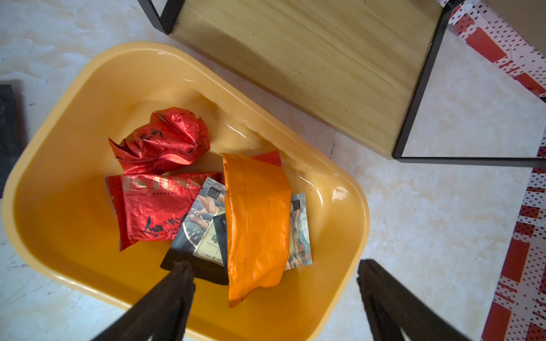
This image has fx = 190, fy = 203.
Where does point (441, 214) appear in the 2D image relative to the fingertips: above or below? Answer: above
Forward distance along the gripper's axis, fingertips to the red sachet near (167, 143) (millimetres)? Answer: 81
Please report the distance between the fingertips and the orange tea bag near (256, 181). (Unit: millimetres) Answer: 81
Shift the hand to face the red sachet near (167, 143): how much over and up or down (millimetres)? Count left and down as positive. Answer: [+86, -36]
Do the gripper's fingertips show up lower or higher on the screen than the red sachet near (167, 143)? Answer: lower
